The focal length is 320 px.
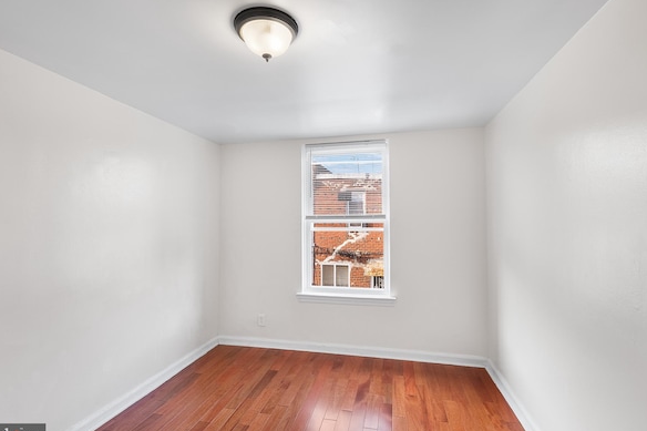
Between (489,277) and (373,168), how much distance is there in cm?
160

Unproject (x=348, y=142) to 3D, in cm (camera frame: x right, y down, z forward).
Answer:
(28, -81, 358)

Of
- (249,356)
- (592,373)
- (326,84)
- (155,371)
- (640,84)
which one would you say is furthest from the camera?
(249,356)

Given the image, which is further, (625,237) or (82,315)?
(82,315)

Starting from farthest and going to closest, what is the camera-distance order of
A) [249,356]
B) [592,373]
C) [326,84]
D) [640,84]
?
[249,356] > [326,84] > [592,373] > [640,84]

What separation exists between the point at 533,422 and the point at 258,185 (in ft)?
10.6

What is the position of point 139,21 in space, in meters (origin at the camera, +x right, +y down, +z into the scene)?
(-0.85, -0.89, 1.48)

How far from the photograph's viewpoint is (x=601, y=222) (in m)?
1.44

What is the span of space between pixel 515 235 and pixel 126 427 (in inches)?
124

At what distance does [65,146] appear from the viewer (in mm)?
2097

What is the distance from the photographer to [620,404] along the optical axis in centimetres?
134

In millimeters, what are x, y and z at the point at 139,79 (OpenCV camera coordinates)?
(-1208, -893, 2106)

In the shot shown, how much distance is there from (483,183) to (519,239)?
3.26 feet

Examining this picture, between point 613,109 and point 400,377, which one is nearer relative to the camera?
point 613,109

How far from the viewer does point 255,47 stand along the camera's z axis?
1.53 metres

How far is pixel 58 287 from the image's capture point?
2.05 m

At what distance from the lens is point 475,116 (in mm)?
2936

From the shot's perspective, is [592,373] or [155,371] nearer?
[592,373]

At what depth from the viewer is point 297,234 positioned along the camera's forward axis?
3.69 meters

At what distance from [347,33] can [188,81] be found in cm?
117

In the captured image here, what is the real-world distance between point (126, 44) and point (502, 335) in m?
3.42

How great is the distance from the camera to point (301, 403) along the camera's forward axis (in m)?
2.58

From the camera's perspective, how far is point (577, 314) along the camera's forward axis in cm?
164
